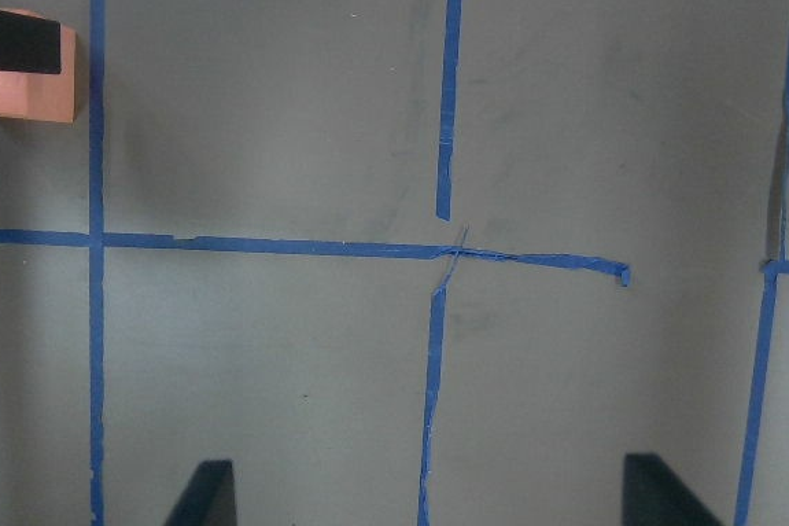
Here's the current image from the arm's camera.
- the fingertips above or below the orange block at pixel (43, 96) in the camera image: below
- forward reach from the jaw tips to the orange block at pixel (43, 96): 0.249 m
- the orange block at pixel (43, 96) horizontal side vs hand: left
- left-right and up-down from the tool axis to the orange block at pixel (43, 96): 0.223 m to the left, then 0.123 m up
